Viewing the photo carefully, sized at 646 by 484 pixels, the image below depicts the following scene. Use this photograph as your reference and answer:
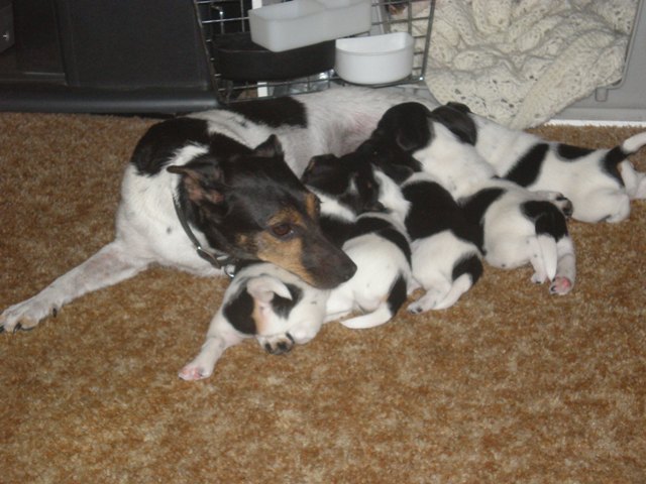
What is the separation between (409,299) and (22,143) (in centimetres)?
208

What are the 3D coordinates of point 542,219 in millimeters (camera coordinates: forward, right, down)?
(2857, 752, -78)

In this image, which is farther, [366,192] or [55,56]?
[55,56]

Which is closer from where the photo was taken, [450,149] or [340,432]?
[340,432]

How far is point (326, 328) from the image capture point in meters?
2.89

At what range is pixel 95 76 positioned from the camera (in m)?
4.14

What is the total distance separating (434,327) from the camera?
2865 mm

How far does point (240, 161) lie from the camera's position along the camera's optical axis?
2.72 metres

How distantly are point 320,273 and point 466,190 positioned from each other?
2.46 feet

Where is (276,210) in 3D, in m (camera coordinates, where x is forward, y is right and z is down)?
(2.67, -0.15, -0.10)

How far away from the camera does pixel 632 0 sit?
159 inches

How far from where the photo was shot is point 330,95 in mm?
3699

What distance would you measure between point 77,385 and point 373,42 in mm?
2137

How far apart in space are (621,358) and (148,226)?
1670 millimetres

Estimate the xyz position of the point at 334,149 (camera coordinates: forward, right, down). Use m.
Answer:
(3.68, 0.05, -0.41)

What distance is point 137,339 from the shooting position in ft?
9.50

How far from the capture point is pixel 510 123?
3855mm

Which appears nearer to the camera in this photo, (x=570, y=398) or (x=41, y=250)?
(x=570, y=398)

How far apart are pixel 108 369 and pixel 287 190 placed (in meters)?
0.84

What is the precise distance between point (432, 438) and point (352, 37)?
87.4 inches

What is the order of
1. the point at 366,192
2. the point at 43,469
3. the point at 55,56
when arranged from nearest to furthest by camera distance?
the point at 43,469 < the point at 366,192 < the point at 55,56

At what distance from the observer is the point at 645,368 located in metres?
2.68

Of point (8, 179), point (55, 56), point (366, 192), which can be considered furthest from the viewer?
point (55, 56)
